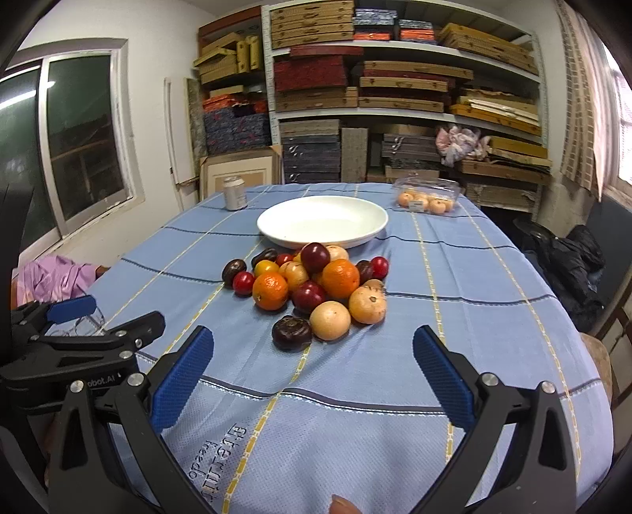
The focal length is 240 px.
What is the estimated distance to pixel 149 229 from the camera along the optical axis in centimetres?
132.2

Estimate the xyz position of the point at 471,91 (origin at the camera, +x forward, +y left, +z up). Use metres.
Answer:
(1.039, -1.046, 1.107)

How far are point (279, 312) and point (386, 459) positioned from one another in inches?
8.33

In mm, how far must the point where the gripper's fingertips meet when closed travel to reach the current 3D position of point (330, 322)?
123

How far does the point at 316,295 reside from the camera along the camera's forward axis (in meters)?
0.280

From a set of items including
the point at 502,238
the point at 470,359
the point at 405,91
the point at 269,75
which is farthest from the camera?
the point at 269,75

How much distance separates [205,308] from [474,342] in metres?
0.346

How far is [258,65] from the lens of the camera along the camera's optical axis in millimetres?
1257

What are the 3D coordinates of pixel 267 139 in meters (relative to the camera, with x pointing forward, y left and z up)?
(1.532, 0.312, 0.846)

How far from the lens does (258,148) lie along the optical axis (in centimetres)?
147.2

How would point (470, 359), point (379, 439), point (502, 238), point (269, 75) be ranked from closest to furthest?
1. point (379, 439)
2. point (470, 359)
3. point (502, 238)
4. point (269, 75)

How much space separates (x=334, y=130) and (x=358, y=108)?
0.713 ft

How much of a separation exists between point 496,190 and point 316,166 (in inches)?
47.24

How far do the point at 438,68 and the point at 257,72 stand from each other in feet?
4.087

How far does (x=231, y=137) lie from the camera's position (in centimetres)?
157.7

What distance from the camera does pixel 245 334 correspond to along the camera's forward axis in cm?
27.0

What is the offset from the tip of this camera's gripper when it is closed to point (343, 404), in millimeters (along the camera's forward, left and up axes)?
(57, -26, -91)

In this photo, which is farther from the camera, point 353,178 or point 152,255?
point 353,178

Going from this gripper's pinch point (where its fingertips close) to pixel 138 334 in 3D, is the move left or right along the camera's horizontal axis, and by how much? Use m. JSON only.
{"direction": "left", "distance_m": 0.103}

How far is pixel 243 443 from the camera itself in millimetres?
152

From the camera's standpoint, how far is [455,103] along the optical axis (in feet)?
3.624

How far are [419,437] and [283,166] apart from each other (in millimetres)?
1646

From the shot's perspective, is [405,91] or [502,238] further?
[405,91]

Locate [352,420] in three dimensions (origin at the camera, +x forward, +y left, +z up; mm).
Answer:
(171, -34, -135)

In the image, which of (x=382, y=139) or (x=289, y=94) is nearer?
(x=289, y=94)

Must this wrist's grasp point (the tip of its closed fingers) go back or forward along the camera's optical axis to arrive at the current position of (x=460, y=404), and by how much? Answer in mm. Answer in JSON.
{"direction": "back", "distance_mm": 70}

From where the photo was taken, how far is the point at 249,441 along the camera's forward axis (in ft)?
0.505
